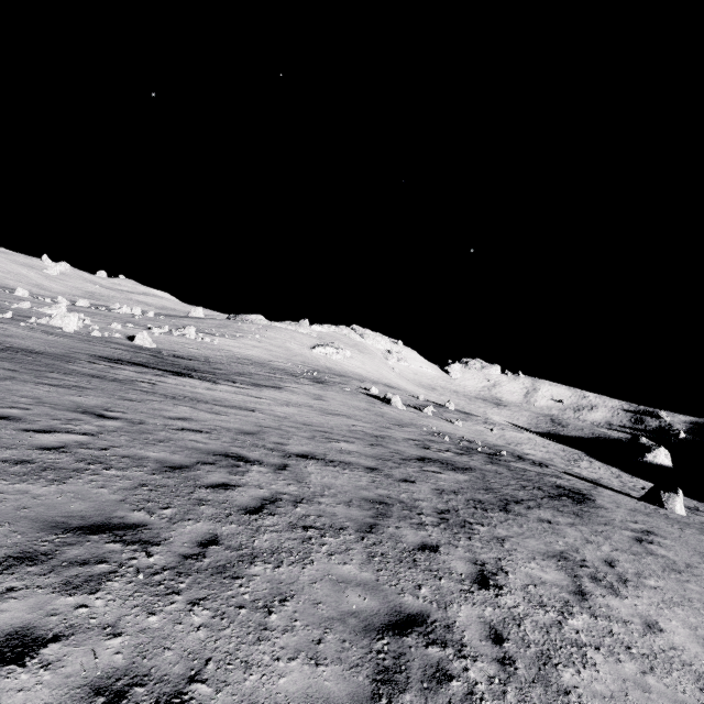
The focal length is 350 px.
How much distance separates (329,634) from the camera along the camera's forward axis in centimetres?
394

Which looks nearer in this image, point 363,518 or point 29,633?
point 29,633

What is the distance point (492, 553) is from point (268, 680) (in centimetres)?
546

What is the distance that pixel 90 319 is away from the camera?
129 ft

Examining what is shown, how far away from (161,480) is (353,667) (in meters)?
4.70

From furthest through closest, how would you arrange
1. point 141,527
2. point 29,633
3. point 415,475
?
point 415,475, point 141,527, point 29,633

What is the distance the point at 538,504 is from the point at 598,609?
242 inches

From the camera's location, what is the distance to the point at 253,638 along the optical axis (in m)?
3.62

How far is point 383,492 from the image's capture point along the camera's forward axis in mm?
9156

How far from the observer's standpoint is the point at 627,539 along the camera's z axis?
10.8m

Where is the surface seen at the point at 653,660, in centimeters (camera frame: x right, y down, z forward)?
(456, 466, 532)

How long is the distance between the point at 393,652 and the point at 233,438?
7620 millimetres

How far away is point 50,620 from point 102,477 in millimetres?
3214

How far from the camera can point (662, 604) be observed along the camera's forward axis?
720cm

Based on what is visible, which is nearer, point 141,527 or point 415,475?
point 141,527

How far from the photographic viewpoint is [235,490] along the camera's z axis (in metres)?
6.96

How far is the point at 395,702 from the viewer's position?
131 inches

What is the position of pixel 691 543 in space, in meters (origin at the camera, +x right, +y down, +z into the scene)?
(11.82, 6.68, 12.26)

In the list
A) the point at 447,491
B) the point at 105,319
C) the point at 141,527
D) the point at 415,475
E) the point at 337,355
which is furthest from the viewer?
the point at 337,355

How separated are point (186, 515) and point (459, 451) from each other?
16.0 metres

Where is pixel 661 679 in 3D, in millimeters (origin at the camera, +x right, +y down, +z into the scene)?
(4337, 4583, 4930)

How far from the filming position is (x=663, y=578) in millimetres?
8547

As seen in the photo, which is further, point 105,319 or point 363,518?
point 105,319
